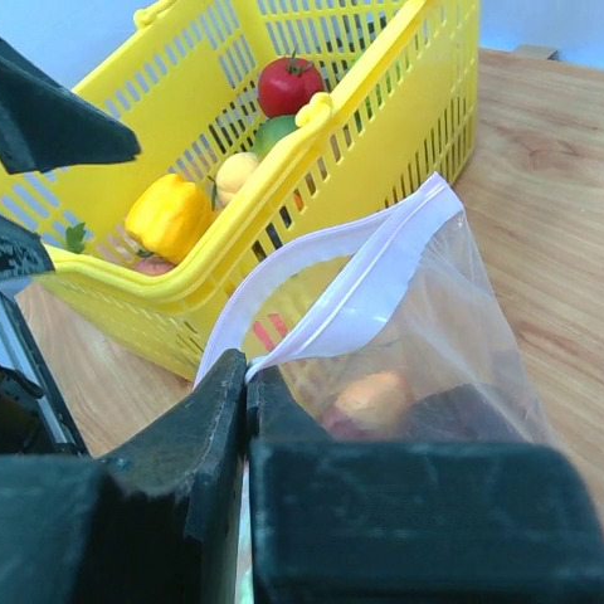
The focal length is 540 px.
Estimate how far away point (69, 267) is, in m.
0.305
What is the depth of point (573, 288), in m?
0.455
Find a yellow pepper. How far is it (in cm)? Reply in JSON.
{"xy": [170, 217], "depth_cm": 53.4}
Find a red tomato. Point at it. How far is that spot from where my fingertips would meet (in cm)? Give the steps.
Where the fingertips would meet: pixel (248, 364), depth ≈ 14.9 cm
Red tomato: pixel (292, 81), depth ≈ 60.8 cm
Forward = object depth - fingertip depth = 60.8 - 14.9 = 45.9 cm
Right of the fingertips ≈ 3.1 cm
Down from the fingertips ≈ -26.4 cm
Total distance = √(forward² + right² + down²) = √(45.9² + 3.1² + (-26.4)²) = 53.0 cm
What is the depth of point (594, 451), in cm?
37.1
